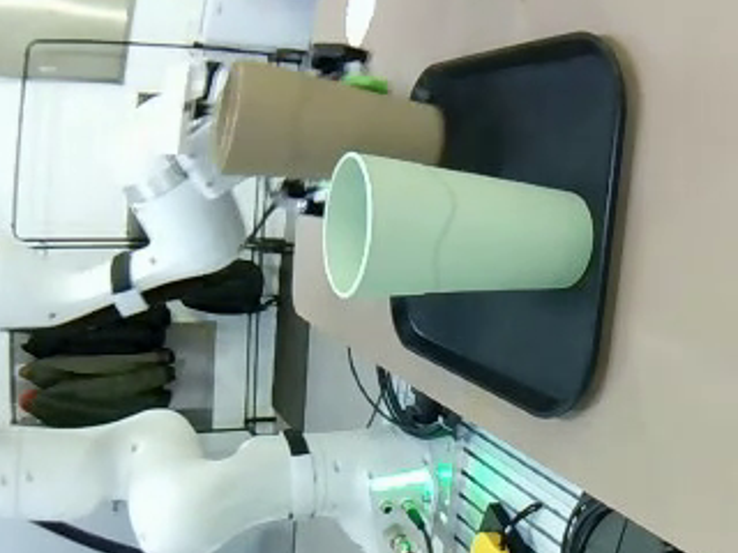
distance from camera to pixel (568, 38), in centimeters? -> Roughly 54.2 cm from the viewpoint.
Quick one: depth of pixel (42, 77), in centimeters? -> About 404.2 cm from the camera.
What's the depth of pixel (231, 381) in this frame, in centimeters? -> Close to 476.4 cm.
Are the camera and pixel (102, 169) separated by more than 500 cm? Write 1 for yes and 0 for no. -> 0
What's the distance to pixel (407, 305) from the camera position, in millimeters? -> Close to 814 mm.
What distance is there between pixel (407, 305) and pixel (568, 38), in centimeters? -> Roughly 34.6 cm in a straight line.
